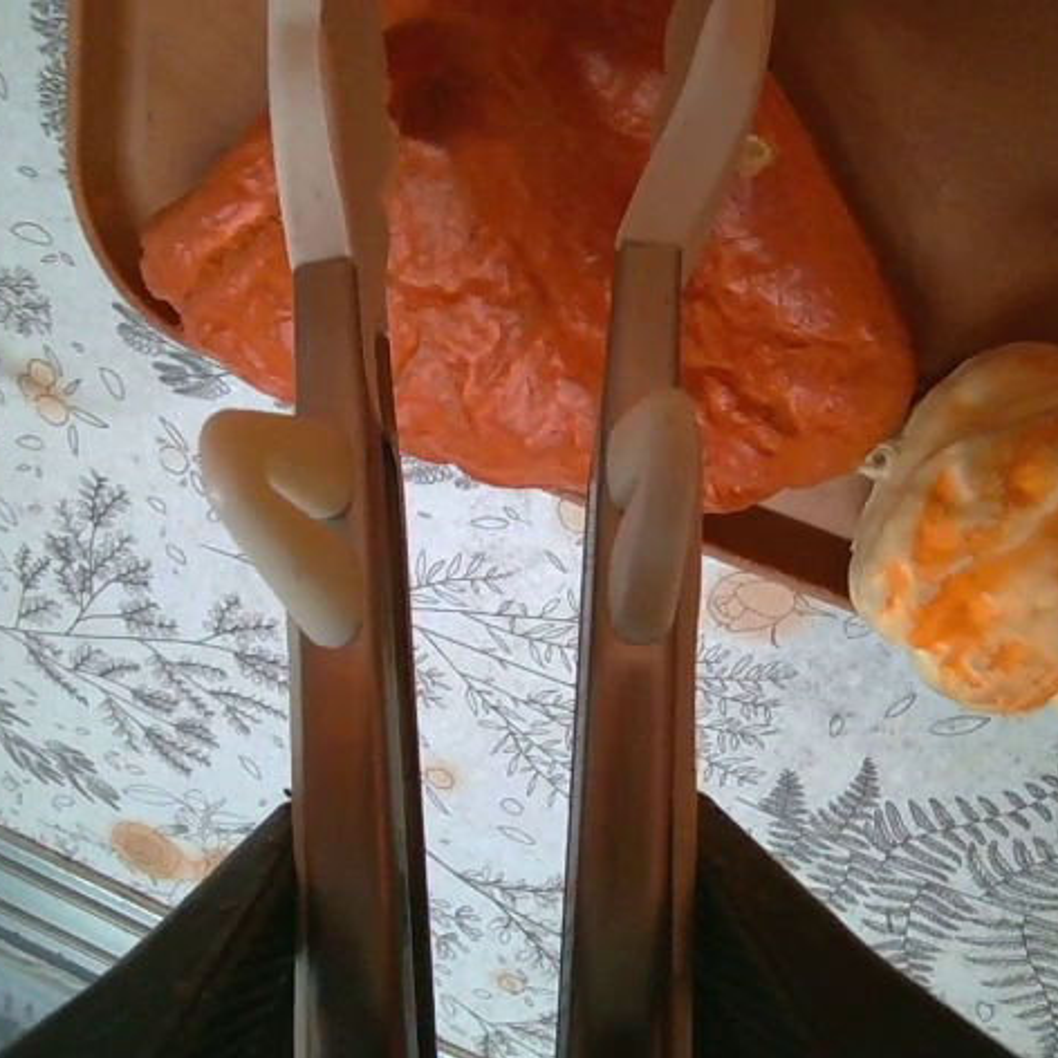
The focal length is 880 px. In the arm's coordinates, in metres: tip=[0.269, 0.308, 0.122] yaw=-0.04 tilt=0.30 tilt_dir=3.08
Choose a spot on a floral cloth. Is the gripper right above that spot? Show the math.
Floral cloth: at (70, 671)
Going straight down, the gripper lands at: (492, 838)
Offset right in the image ≈ -0.173 m
Offset up in the image ≈ -0.085 m (measured in the arm's xy plane; from this camera angle, the point appears above the landing spot)
Image right, in the arm's axes = (cos(yaw), sin(yaw)) = (cos(-0.04), sin(-0.04)) = (0.999, -0.040)
Image up, in the arm's axes = (-sin(yaw), cos(yaw)) = (0.040, 0.999)
Move = offset right · image right + offset up · image up = -0.173 · (0.999, -0.040) + (-0.085) · (0.040, 0.999) = (-0.176, -0.078) m
Goal = tip + move = (0.269, 0.308) + (-0.176, -0.078) = (0.093, 0.230) m
Distance to move = √((-0.176)² + (-0.078)²) = 0.193 m
Lined up (within 0.02 m)? 0.193 ≥ 0.02, so no
